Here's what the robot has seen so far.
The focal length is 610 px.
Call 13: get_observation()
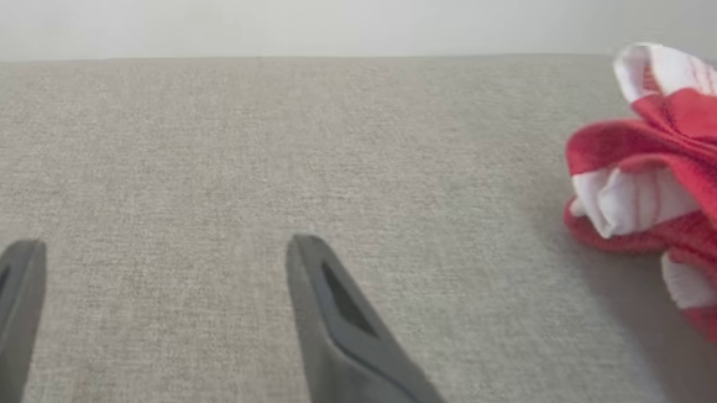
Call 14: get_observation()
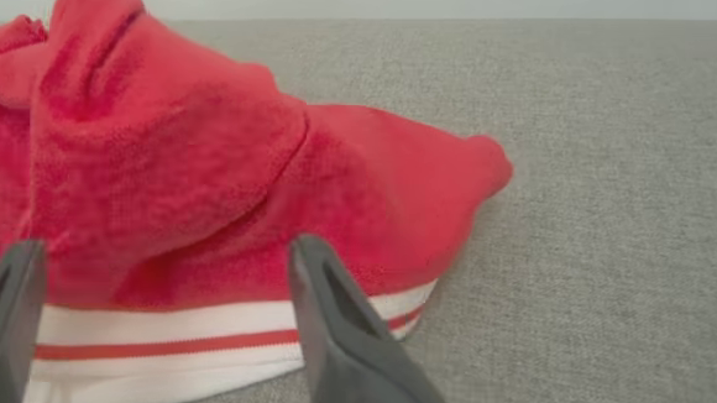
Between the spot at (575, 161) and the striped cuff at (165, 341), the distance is six inches.
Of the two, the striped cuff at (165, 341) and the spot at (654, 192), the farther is the spot at (654, 192).
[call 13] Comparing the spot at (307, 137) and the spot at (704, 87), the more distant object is the spot at (307, 137).
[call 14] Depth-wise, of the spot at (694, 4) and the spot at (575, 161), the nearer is the spot at (575, 161).
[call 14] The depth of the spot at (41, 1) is twenty-two inches.
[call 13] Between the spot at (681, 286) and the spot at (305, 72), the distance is eight inches.
